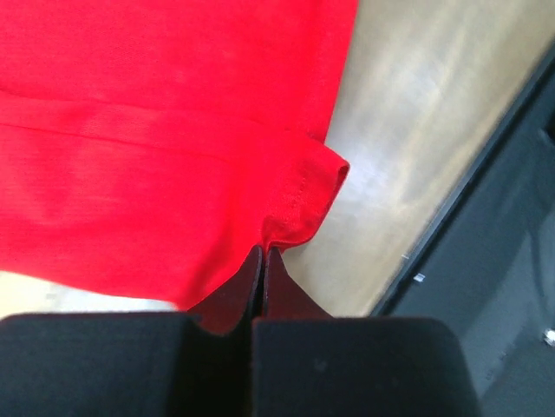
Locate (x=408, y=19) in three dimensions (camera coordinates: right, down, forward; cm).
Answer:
(6.3, -9.4, 16.3)

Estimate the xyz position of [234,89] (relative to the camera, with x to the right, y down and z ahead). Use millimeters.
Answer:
(-21, -56, 154)

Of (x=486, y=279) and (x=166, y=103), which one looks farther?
(x=486, y=279)

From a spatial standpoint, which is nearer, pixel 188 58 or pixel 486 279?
pixel 188 58

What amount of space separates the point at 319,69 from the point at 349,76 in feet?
0.06

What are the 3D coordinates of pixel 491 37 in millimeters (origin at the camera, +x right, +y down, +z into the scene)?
(104, -86, 166)

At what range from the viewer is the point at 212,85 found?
154 mm

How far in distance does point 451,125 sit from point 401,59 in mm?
41

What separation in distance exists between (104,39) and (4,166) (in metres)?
0.07

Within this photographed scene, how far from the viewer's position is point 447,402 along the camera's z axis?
29 mm

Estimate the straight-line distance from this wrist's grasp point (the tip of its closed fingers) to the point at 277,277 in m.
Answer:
0.04

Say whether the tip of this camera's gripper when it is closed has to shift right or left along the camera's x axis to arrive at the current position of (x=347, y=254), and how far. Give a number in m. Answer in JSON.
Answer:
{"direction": "right", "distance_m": 0.040}

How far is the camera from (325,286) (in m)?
0.17

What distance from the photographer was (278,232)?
0.483 ft

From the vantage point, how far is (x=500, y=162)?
170 millimetres

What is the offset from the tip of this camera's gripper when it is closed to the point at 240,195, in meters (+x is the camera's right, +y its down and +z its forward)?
(-0.011, -0.027, 0.003)

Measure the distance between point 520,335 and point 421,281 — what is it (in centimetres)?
6.3

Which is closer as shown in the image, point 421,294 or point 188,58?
point 188,58

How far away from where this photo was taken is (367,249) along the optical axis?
0.557ft

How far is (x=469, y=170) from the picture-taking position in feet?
0.56

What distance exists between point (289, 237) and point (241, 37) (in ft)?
0.30

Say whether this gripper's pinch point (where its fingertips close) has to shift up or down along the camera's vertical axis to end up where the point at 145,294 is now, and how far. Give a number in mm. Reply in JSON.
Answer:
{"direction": "down", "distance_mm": 20}

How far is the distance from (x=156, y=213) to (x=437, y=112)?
0.472 feet

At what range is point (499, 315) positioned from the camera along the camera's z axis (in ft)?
0.58

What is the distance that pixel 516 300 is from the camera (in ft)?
0.58
